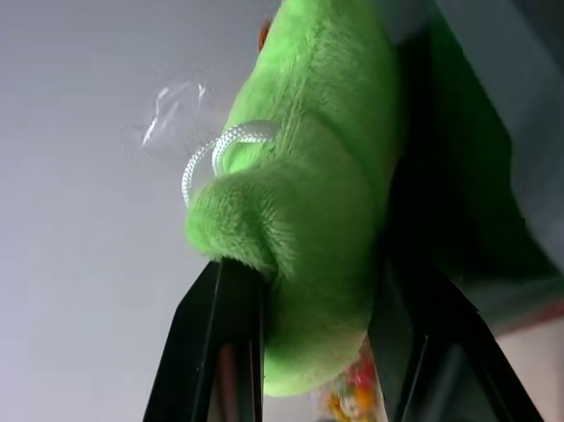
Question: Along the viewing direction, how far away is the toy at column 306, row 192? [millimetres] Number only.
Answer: 72

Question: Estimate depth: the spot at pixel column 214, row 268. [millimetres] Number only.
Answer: 72

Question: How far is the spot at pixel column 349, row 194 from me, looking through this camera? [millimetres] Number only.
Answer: 77

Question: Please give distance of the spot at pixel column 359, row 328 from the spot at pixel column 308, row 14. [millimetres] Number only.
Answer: 73

